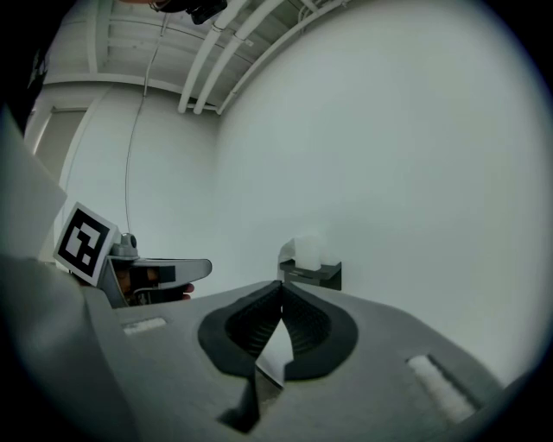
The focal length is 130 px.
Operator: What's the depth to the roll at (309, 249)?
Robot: 0.405 m
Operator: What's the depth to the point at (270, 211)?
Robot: 0.605 m
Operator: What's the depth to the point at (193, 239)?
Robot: 1.067 m
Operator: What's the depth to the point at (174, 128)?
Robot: 0.986 m
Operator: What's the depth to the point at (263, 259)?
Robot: 0.638 m
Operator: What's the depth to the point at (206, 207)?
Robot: 1.184 m
